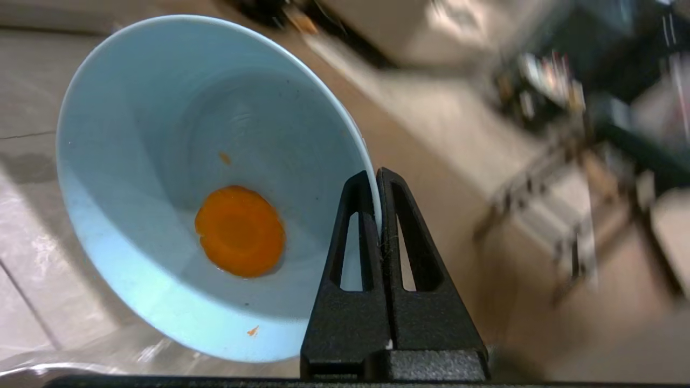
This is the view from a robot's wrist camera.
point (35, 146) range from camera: 741 millimeters.
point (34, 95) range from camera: 834 millimeters.
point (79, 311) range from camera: 571 millimeters.
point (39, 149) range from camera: 742 millimeters.
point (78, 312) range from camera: 570 millimeters.
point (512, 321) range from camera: 1316 millimeters.
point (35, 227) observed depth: 626 millimeters.
